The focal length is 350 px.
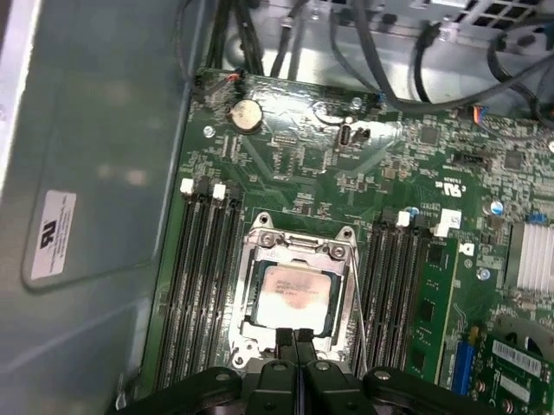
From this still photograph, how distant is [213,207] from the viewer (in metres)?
0.225

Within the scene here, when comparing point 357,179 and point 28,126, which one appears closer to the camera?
point 28,126

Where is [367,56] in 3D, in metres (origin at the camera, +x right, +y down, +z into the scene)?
(0.049, -0.083, 0.182)

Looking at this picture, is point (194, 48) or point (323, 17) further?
point (323, 17)

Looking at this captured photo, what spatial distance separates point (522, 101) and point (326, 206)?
161 mm

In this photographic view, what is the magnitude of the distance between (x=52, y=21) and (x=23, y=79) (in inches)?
0.96

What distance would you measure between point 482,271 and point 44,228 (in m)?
0.241

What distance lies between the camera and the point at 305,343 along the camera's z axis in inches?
5.50

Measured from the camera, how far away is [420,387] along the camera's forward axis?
10.0 centimetres

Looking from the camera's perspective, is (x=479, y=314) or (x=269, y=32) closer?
(x=479, y=314)

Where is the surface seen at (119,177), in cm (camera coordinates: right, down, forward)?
(-7.2, -1.6, 15.8)

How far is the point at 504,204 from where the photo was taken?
8.90 inches

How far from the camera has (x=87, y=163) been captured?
13.1 centimetres

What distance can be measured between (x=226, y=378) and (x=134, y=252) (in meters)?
0.109

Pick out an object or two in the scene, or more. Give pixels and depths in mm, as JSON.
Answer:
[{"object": "cpu cover", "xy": [299, 249], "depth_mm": 221}]

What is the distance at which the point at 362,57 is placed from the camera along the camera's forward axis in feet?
0.804

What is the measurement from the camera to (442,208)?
227 millimetres

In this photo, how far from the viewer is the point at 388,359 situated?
0.220 m
